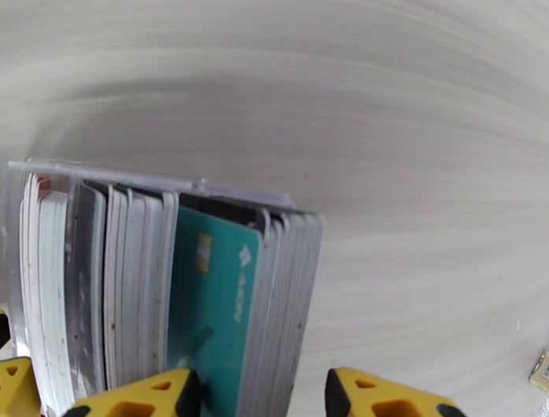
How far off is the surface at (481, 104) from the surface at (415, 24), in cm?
About 7.0 cm
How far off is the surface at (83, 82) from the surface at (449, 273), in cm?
About 22.9 cm
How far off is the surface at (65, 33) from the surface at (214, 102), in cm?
About 9.1 cm
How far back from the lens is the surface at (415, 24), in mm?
About 164 mm
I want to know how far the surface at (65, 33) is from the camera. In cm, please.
About 12.1 cm
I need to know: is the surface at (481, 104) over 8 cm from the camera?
Yes
